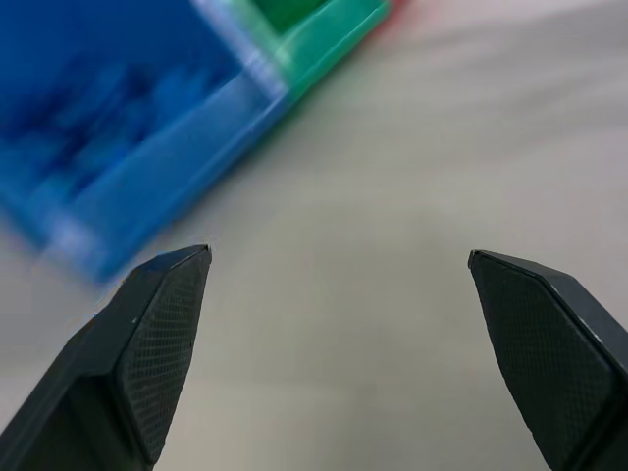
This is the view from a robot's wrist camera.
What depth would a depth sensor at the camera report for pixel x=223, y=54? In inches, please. 7.3 in
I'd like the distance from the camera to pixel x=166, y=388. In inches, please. 2.8 in
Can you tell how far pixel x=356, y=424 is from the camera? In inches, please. 3.8 in
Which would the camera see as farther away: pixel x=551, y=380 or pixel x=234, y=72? pixel x=234, y=72
